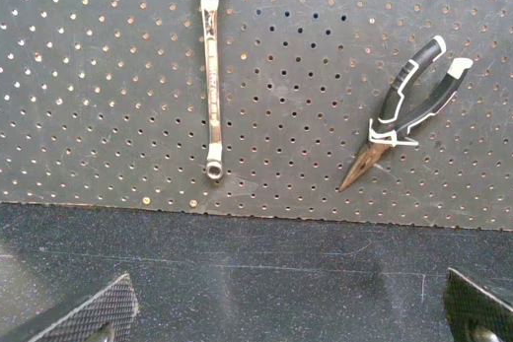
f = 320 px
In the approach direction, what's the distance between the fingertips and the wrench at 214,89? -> 0.23 meters.
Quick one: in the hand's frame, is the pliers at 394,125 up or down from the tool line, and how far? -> 0.02 meters down.
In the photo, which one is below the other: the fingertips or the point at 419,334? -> The point at 419,334.
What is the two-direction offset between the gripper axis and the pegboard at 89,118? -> 0.21 meters left and 0.02 meters down.
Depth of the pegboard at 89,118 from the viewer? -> 0.32 meters.
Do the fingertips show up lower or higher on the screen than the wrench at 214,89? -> Lower.
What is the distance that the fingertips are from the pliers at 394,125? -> 0.25 meters.
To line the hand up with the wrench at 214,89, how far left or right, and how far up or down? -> 0.08 meters left and 0.01 meters up.
